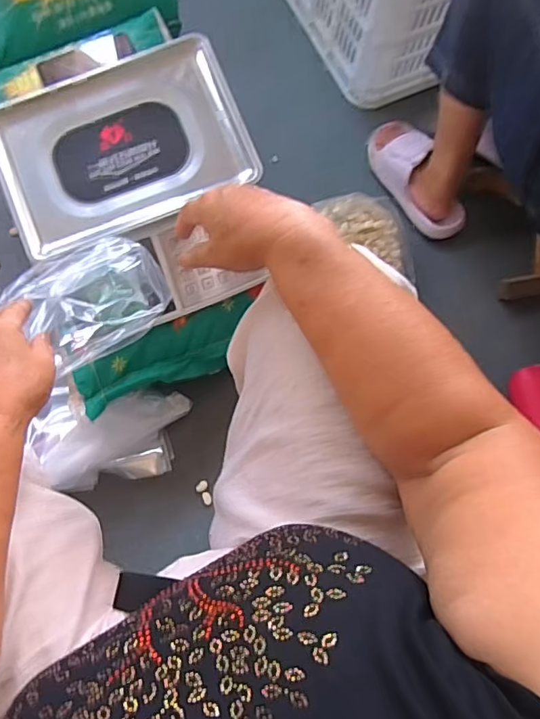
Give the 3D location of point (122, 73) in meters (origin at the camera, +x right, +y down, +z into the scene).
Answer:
(-0.210, -0.391, 0.775)

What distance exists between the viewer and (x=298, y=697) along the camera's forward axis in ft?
0.805

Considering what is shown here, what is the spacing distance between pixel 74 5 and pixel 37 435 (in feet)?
2.483

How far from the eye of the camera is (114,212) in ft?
2.392

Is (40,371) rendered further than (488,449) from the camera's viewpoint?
Yes

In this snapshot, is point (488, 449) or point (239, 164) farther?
point (239, 164)

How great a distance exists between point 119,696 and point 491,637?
19.6cm

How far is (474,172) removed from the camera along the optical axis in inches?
41.71

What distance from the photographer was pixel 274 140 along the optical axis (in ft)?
3.607

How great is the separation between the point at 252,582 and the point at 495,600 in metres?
0.133

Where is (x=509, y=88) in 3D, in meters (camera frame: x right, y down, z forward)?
(0.317, -0.358, 0.832)

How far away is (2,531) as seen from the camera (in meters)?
0.353

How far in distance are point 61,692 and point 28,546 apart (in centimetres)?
16.7

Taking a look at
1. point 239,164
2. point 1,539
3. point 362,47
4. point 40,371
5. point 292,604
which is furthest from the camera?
point 362,47

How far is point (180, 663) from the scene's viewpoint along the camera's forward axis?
0.274m

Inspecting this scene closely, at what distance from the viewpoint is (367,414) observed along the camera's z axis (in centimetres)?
40.0

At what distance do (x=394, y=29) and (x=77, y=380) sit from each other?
0.794 m

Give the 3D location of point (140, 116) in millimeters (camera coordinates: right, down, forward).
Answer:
(-186, -332, 770)

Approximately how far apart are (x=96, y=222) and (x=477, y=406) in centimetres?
55.4

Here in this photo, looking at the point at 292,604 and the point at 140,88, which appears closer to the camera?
the point at 292,604

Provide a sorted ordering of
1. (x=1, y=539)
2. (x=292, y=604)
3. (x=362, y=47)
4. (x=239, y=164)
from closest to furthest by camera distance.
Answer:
(x=292, y=604) → (x=1, y=539) → (x=239, y=164) → (x=362, y=47)

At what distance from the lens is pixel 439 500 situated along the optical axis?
353 mm

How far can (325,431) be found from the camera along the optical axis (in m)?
0.446
